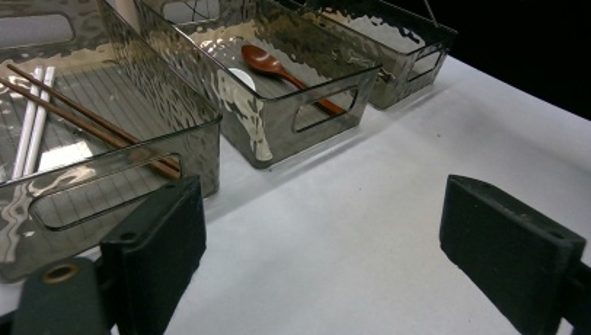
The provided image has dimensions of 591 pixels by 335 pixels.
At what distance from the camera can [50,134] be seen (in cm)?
28.3

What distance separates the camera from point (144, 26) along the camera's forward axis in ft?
1.211

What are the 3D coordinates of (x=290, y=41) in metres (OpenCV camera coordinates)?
(-0.007, -0.164, 0.413)

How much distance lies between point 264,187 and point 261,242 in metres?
0.057

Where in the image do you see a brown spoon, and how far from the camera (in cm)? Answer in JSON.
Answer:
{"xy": [274, 67], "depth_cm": 40.3}

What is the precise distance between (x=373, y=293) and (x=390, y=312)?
1.6 cm

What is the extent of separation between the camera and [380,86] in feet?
1.270

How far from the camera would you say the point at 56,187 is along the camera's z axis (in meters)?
0.169

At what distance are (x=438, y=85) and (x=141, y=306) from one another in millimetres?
511

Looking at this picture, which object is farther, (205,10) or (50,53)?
(205,10)

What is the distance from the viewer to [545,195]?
13.08 inches

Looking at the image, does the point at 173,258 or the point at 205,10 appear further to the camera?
the point at 205,10

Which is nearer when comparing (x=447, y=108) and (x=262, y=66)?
(x=262, y=66)

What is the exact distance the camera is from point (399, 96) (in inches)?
16.25

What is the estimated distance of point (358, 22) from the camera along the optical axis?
1.756 feet

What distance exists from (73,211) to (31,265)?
0.050 meters

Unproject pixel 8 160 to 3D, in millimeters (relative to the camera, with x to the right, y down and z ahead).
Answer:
(-232, -5, 255)

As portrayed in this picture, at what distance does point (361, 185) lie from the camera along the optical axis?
301mm
